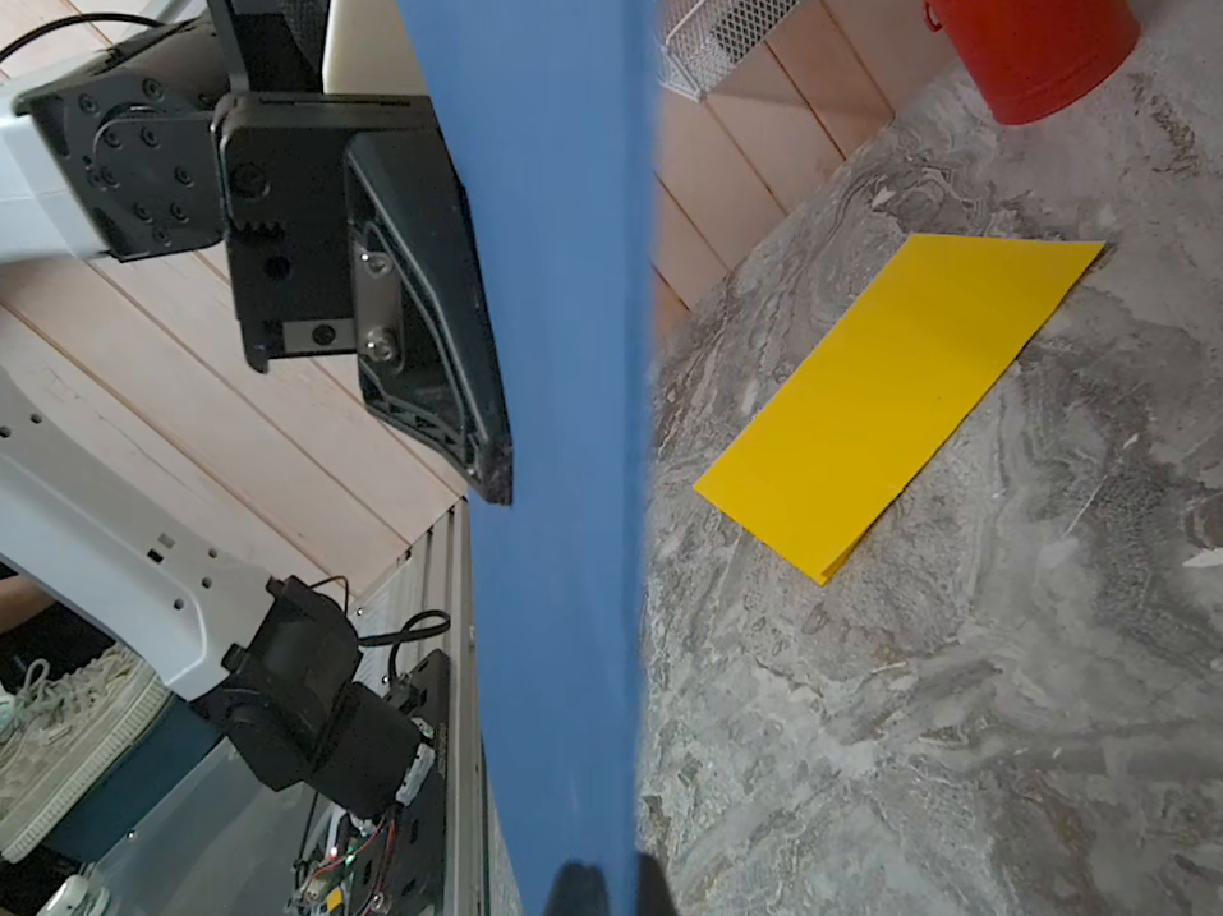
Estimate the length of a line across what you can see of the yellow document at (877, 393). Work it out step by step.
Actual size ≈ 20.9 cm
Edges: (757, 537), (1008, 239)
Size in the image = √((1008 − 757)² + (537 − 239)²) = 390 px
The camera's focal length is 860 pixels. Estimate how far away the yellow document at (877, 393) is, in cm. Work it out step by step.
Depth = focal length × actual size / size in the image = 860 × 20.9 / 390 = 46.1 cm
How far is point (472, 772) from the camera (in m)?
0.52
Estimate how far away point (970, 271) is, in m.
0.48
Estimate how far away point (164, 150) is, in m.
0.28
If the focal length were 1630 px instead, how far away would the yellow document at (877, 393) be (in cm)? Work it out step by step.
Depth = focal length × actual size / size in the image = 1630 × 20.9 / 390 = 87.4 cm
